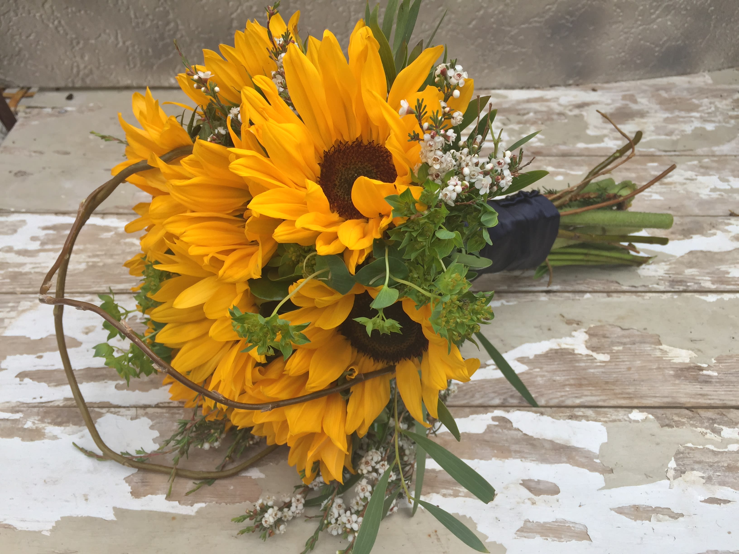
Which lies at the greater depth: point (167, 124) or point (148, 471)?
point (148, 471)

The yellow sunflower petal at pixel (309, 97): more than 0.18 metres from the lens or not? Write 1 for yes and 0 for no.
1

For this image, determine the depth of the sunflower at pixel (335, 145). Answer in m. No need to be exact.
0.42 metres

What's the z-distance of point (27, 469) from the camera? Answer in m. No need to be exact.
0.52 metres

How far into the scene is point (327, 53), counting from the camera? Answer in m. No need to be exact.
0.39 metres

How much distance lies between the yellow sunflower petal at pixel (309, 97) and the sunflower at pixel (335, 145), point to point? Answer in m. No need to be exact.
0.03 metres

